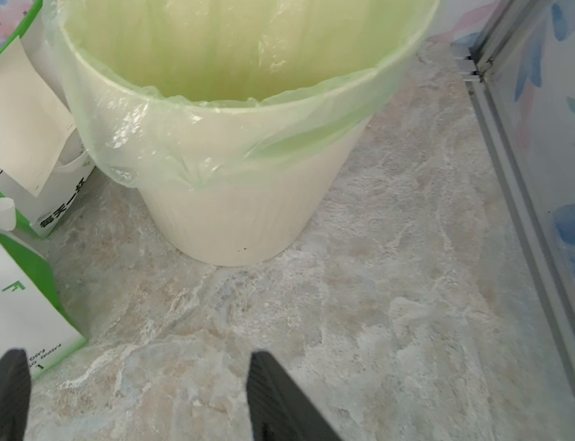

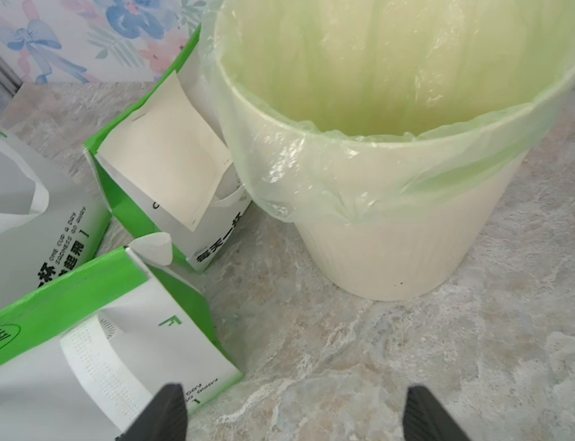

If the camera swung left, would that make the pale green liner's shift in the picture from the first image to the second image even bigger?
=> Yes.
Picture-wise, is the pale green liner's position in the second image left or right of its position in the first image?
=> Right.
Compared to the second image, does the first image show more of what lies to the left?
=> No.
